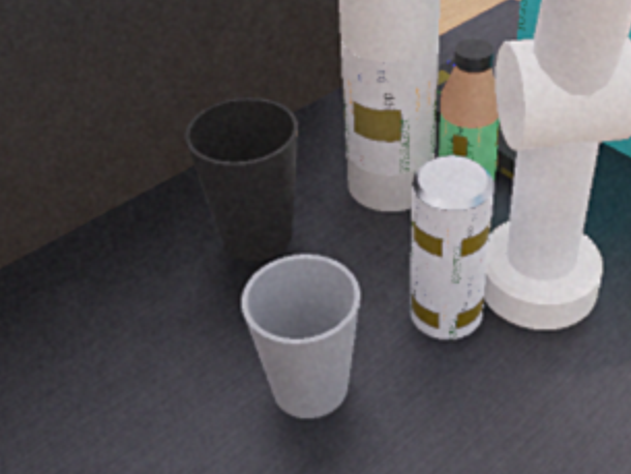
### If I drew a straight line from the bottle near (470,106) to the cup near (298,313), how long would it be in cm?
Approximately 21.0 cm.

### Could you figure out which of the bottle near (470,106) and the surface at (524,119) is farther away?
The bottle near (470,106), it's more distant.

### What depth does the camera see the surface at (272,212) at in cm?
It's about 66.1 cm away.

